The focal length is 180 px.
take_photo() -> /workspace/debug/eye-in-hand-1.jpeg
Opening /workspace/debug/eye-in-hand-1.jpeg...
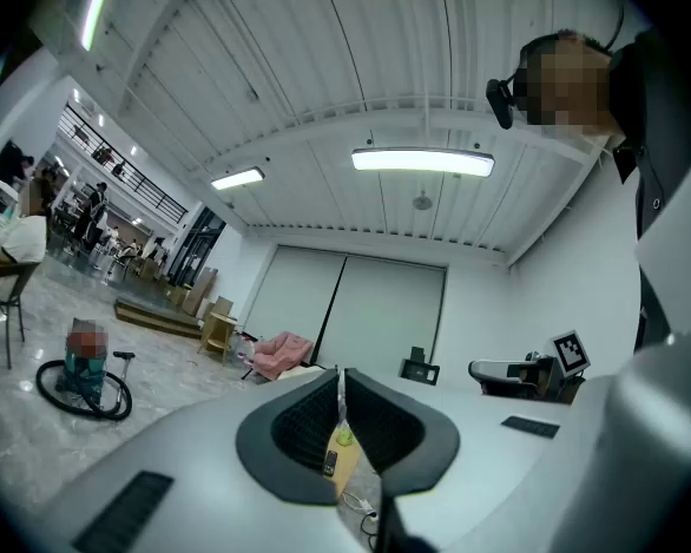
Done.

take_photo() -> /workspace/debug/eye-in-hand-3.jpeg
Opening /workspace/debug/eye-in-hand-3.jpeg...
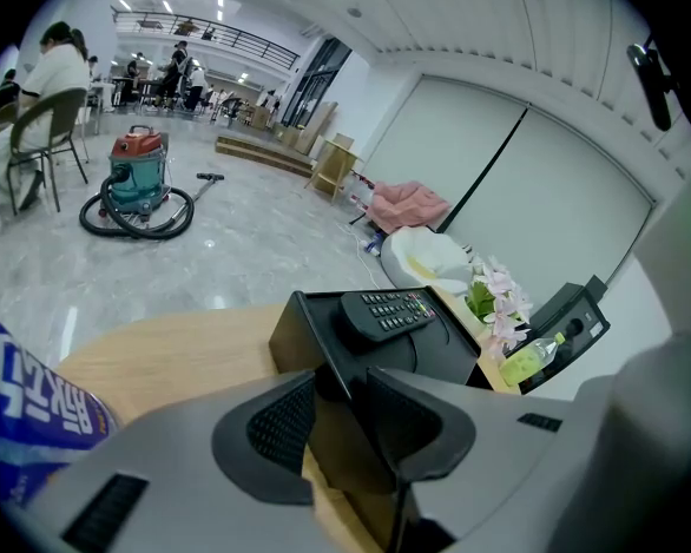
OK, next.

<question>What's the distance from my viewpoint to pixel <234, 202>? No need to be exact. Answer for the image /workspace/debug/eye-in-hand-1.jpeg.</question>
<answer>3.2 m.</answer>
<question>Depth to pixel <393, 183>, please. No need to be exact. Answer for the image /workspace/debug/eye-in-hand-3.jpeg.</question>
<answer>2.4 m.</answer>
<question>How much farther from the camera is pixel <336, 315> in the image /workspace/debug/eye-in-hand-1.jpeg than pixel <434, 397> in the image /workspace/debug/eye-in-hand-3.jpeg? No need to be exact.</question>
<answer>2.8 m.</answer>
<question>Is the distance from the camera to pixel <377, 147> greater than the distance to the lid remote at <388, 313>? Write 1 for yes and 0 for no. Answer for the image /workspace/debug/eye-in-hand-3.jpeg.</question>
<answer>1.</answer>
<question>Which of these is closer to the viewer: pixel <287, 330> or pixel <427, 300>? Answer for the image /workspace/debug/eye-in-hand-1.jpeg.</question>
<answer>Pixel <427, 300>.</answer>
